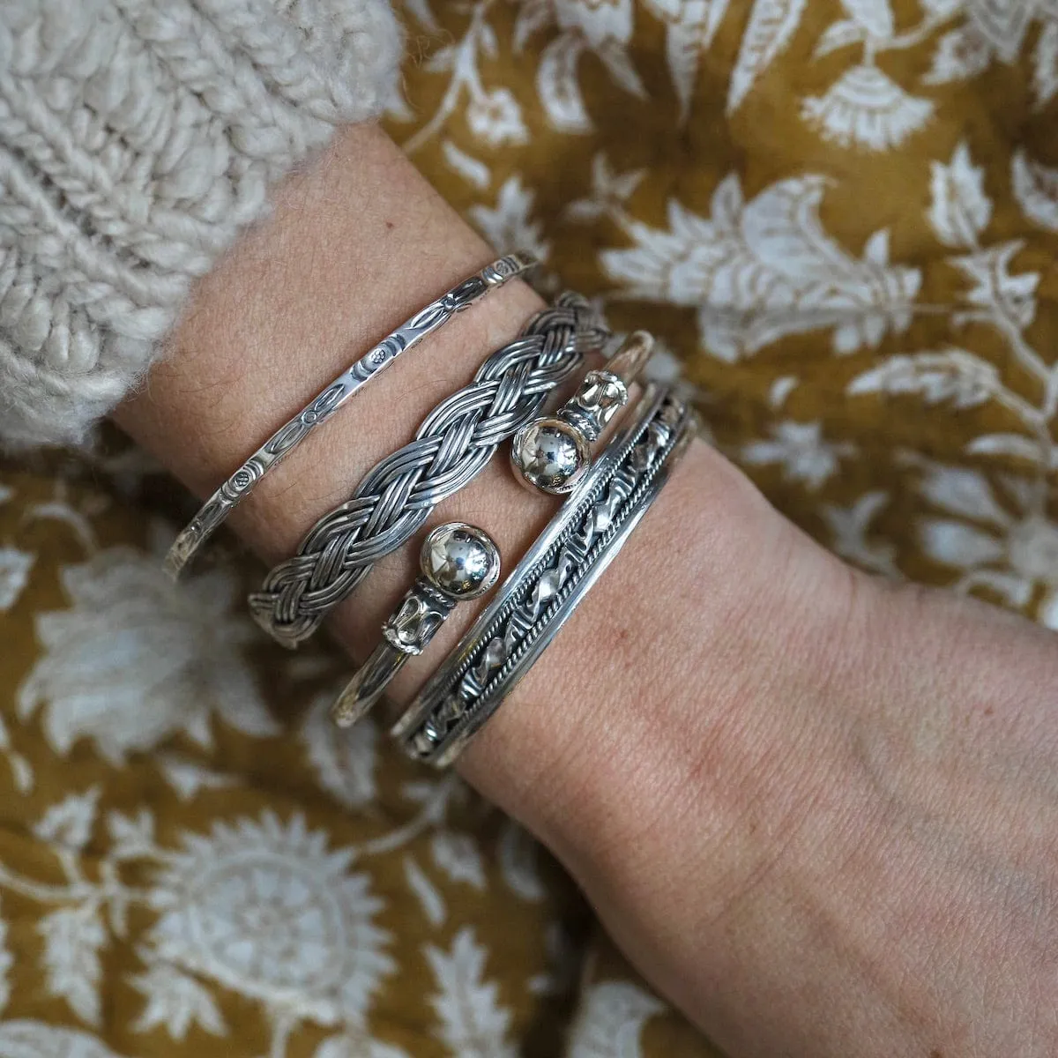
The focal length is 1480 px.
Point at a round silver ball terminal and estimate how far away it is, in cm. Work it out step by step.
Position in the image: (550, 455)
Endpoints: (513, 443), (587, 467)
Size in pixels = sqrt((587 - 513)**2 + (467 - 443)**2) = 78 px
Physical size ~ 1.0 cm
Depth = focal length * physical size / size in pixels = 1480 * 1.0 / 78 = 19.0 cm
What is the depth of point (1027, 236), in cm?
23.2
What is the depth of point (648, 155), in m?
0.236
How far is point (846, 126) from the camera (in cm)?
22.9
